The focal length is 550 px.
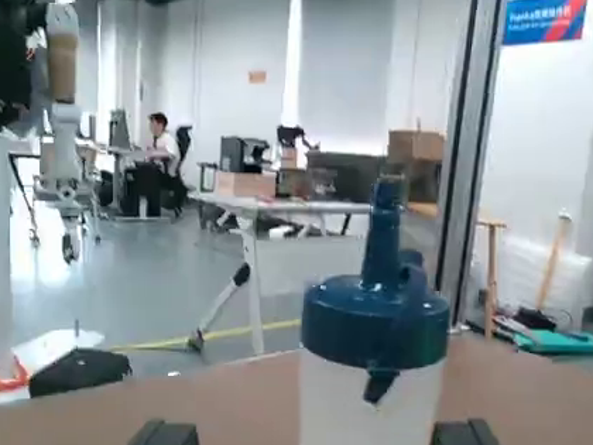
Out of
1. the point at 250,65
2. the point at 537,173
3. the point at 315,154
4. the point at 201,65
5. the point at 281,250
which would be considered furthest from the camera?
the point at 201,65

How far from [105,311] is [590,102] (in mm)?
3091

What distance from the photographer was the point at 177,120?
705.9cm

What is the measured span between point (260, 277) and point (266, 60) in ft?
15.079

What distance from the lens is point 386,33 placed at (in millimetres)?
5200

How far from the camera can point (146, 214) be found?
642.7cm

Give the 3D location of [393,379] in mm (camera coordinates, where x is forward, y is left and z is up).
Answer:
(171, -31, -51)

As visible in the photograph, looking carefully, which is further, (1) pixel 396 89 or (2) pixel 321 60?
(2) pixel 321 60

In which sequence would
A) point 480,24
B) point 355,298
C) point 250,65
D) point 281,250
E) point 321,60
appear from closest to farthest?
point 355,298 → point 480,24 → point 281,250 → point 321,60 → point 250,65

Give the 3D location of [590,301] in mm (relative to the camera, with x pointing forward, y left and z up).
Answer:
(3412, -1951, -521)

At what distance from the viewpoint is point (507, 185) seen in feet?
11.730

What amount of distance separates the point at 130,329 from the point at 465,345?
2553mm

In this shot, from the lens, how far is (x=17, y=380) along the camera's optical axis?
1939mm

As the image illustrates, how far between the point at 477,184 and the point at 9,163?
65.53 inches

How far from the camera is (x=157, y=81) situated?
22.693 ft

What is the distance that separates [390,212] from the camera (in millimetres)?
186

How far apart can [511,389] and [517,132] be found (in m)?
3.369

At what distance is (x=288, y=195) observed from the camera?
2492 millimetres

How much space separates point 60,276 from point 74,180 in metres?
2.222

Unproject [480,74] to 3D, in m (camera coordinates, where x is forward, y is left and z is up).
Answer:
(0.639, -0.219, 0.176)

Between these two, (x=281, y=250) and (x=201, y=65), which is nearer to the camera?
(x=281, y=250)

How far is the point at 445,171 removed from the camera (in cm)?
66.8
